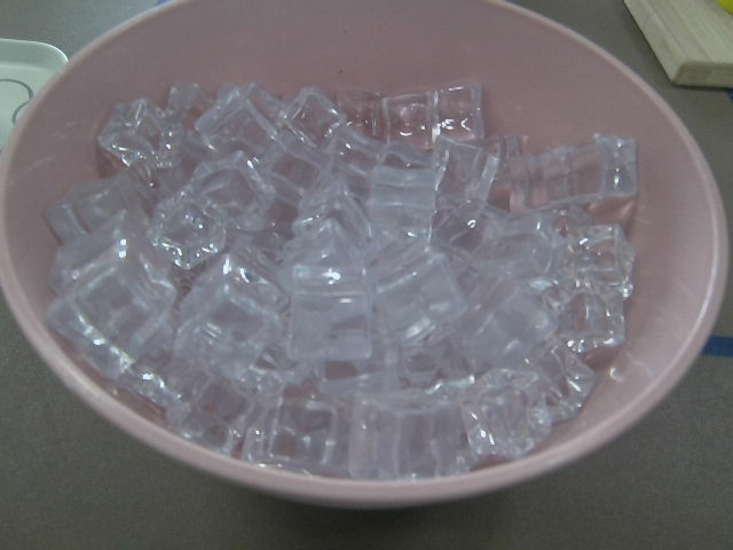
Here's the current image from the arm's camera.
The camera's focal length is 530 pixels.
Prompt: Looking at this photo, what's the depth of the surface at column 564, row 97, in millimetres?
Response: 202 millimetres

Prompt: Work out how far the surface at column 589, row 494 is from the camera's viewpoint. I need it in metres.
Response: 0.195 metres

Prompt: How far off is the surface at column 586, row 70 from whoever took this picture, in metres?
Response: 0.193 metres

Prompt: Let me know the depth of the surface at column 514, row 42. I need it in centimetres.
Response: 20.6 centimetres

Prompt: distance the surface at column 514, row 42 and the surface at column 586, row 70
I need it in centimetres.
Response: 3.0 centimetres

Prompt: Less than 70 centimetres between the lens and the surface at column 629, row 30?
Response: yes

